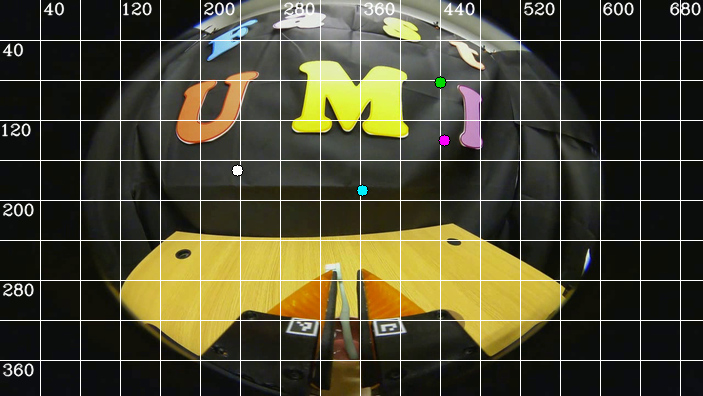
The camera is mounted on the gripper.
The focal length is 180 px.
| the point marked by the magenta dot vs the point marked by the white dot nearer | the point marked by the white dot |
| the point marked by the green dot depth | 0.471m |
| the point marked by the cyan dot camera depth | 0.496m |
